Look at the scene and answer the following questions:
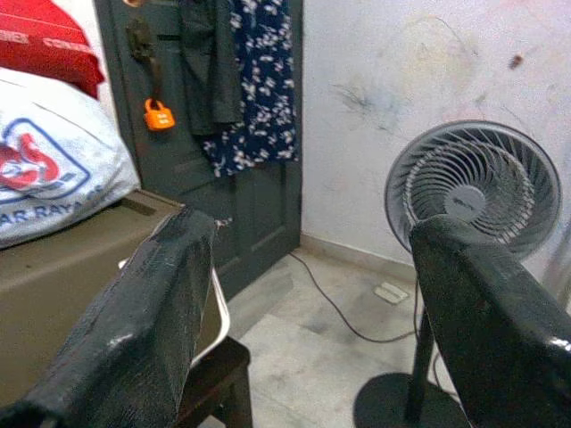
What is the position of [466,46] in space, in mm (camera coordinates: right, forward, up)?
(527, 1047, 478)

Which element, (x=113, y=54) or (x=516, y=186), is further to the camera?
(x=113, y=54)

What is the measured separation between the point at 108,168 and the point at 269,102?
750 mm

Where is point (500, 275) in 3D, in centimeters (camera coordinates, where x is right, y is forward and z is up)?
(4.0, 6.7, -1.2)

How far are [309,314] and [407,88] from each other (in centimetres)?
81.5

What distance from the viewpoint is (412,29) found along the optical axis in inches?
43.49

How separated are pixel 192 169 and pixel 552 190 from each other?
32.57 inches

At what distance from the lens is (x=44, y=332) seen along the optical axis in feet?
1.135

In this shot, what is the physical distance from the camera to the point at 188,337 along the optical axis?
0.078m

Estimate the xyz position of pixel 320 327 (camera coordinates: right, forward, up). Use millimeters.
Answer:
(121, 1198, -380)

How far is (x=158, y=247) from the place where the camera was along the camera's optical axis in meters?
0.074

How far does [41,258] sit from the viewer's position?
0.381m

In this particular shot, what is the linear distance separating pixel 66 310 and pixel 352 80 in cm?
113.6

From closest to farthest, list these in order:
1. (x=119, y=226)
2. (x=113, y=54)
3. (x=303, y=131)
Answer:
(x=119, y=226)
(x=113, y=54)
(x=303, y=131)

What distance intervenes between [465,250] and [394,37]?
1.238 m

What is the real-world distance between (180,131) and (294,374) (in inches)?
29.23

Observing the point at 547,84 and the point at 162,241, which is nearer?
the point at 162,241

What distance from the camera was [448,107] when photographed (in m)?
1.124

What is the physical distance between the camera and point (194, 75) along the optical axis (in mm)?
930

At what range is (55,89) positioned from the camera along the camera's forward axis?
1.603 ft

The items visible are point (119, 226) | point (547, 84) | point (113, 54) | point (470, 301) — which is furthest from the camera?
point (547, 84)

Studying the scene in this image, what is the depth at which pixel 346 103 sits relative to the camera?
1.287m

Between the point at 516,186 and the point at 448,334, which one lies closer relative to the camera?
the point at 448,334
